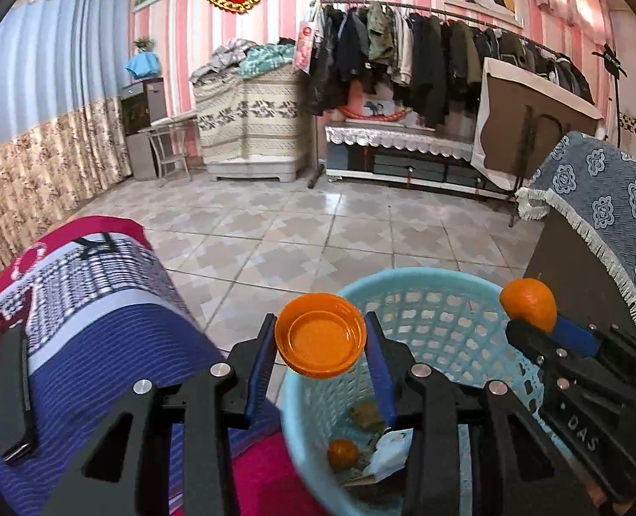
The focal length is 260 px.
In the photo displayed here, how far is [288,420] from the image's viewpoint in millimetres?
136

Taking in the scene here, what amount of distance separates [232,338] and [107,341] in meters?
0.645

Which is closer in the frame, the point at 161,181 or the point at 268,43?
the point at 268,43

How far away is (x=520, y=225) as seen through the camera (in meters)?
1.381

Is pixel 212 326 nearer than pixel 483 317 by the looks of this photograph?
No

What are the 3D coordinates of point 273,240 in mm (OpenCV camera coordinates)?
(-206, -84, 1226)

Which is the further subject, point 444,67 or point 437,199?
point 437,199

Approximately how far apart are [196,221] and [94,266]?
1.263 meters

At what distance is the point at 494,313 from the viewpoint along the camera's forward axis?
0.227 metres

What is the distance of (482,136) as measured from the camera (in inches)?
45.95

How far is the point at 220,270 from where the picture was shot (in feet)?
3.420

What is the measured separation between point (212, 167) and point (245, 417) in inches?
82.24

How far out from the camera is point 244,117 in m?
1.572

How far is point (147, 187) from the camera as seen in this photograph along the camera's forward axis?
1966 mm

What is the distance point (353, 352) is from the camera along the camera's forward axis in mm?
108

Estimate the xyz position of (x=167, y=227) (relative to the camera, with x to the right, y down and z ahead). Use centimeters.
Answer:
(-87.6, -17.8, 136.0)

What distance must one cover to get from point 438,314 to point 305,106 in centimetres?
178.9

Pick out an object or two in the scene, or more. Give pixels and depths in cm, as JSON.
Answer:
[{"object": "blue basket", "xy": [431, 283], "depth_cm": 24.8}, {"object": "orange lid", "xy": [321, 342], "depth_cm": 11.1}]
